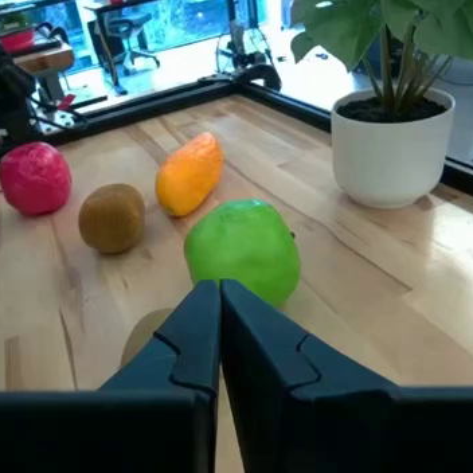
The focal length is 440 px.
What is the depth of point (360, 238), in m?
0.35
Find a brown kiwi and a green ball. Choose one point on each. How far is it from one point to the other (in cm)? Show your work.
Brown kiwi: pixel (113, 204), depth ≈ 37.7 cm
Green ball: pixel (238, 245), depth ≈ 26.6 cm
Difference across the image ≈ 9.8 cm
Depth difference = 37.7 - 26.6 = 11.1 cm
Distance = sqrt(difference across the image^2 + depth difference^2) = sqrt(9.8^2 + 11.1^2) = 14.8 cm
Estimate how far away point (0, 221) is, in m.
0.50
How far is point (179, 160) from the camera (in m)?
0.43
